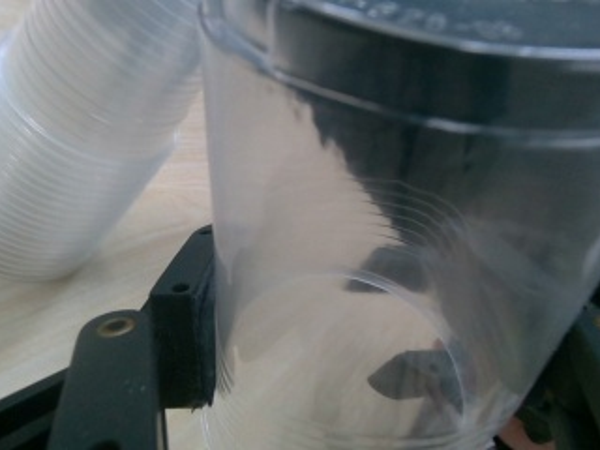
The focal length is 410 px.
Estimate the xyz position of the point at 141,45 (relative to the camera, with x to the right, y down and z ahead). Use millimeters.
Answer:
(-48, -54, 122)

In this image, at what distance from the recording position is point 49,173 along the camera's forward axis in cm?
14.9

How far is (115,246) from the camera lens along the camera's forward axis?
236 millimetres

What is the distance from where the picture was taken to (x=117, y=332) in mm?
68

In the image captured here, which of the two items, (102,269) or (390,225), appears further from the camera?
(102,269)

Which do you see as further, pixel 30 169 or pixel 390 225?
pixel 30 169

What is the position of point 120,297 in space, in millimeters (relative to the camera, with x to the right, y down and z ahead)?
(-98, 39, 221)

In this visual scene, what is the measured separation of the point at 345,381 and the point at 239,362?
20 millimetres

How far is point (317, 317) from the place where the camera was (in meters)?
0.068

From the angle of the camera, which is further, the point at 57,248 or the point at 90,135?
the point at 57,248

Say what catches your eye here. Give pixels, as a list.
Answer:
- cup (428,254)

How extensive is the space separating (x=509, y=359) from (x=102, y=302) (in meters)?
0.201

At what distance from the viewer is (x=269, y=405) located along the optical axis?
76mm

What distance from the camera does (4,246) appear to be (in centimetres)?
17.4

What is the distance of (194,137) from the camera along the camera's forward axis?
0.351m

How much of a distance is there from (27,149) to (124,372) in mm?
120

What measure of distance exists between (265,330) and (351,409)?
21mm

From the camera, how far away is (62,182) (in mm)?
152
